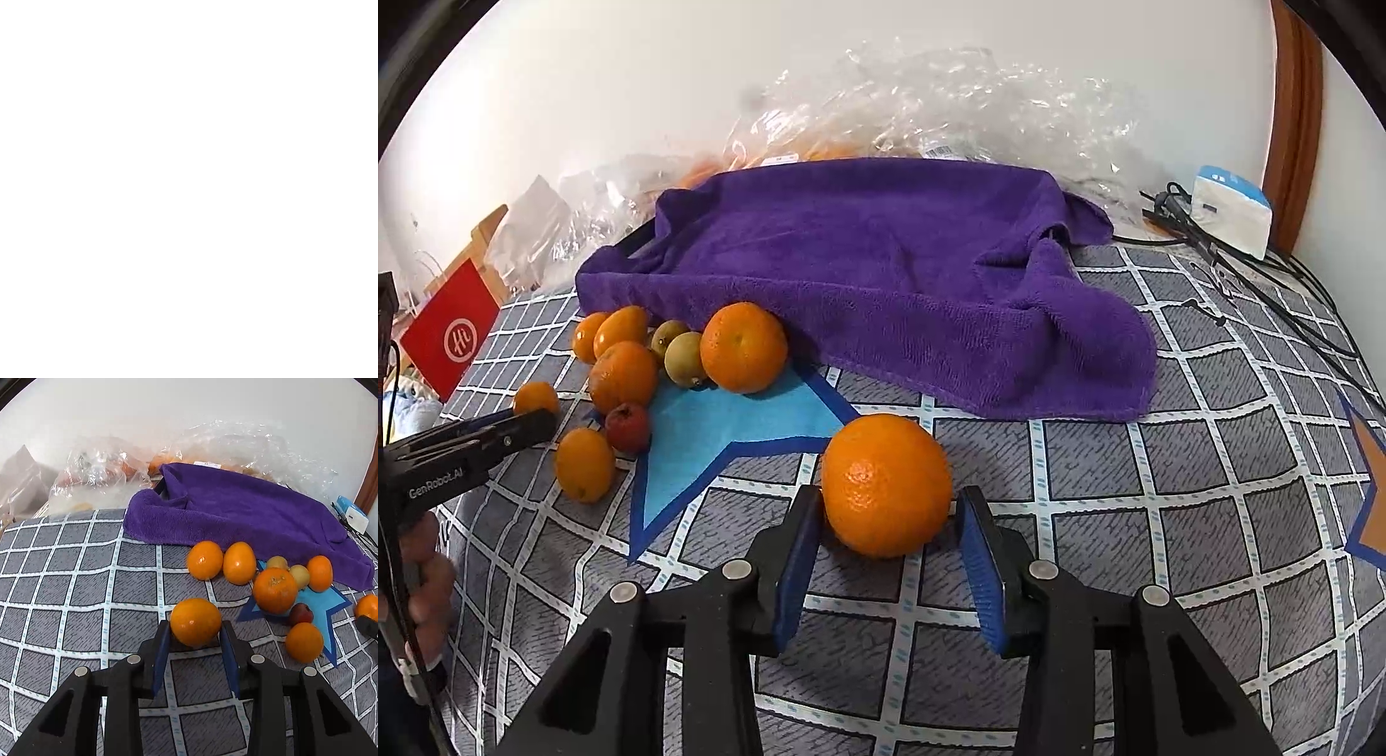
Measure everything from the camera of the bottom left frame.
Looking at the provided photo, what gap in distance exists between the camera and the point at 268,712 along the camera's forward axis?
0.135 feet

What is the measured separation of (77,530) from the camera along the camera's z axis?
7.32 inches

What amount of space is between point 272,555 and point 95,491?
10.41 inches

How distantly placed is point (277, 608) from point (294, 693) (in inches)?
3.20

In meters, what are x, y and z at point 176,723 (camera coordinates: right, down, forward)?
(-0.009, 0.094, 0.077)

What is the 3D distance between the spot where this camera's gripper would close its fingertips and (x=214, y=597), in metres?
0.033

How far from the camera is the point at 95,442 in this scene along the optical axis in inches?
9.69

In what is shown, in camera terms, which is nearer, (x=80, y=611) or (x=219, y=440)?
(x=80, y=611)

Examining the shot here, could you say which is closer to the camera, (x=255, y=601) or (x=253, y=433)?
(x=255, y=601)

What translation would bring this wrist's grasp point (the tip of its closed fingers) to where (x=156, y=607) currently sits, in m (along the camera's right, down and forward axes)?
(-0.030, -0.011, 0.009)

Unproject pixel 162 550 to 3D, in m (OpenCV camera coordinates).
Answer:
(-0.027, -0.018, 0.182)

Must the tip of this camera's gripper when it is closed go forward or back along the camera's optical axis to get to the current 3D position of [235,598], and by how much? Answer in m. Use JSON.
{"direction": "forward", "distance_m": 0.023}

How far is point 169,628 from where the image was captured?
4.19 inches

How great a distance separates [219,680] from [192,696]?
21mm

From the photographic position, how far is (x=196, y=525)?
0.170m

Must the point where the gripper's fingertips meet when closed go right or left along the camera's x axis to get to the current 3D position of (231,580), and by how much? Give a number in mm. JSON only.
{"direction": "right", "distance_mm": 33}

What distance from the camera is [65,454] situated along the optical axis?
0.870ft

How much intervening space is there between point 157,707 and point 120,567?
0.122 m

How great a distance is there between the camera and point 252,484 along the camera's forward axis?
0.310m

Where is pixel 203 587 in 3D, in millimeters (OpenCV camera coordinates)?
(13, 18, 156)

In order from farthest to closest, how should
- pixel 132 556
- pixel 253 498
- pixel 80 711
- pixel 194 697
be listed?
pixel 253 498 > pixel 132 556 > pixel 194 697 > pixel 80 711

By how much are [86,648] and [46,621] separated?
1.97 inches

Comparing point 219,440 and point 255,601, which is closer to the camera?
point 255,601

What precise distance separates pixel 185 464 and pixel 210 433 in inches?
4.81

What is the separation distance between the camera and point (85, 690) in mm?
50

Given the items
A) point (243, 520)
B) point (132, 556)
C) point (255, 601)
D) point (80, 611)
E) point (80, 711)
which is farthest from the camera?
point (243, 520)

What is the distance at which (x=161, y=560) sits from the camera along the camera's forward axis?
0.172 m
